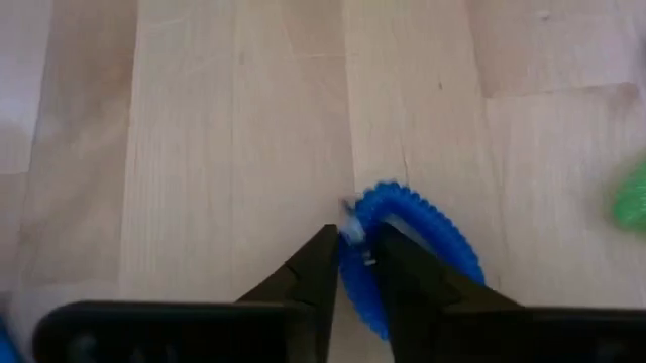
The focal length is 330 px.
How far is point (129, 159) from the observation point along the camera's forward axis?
5.00 inches

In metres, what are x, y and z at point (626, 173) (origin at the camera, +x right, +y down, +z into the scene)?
(0.088, -0.003, 0.094)

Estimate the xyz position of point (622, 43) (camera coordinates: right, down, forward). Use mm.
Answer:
(92, -44, 101)

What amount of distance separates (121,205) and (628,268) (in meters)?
0.166

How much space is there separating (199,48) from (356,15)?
64 mm

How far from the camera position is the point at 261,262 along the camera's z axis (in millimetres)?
110

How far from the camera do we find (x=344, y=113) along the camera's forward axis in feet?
0.373

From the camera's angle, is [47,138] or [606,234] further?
[47,138]

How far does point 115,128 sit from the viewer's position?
13.1cm

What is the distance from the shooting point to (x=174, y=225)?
118mm

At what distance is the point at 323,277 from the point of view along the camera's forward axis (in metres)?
0.069

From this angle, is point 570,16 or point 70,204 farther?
point 70,204

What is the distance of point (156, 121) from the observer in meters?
0.128

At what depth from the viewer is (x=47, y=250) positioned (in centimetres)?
12.6

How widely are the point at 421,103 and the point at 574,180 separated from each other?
5.1 cm

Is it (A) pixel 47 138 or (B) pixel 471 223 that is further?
(A) pixel 47 138

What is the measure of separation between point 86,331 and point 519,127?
0.377 ft
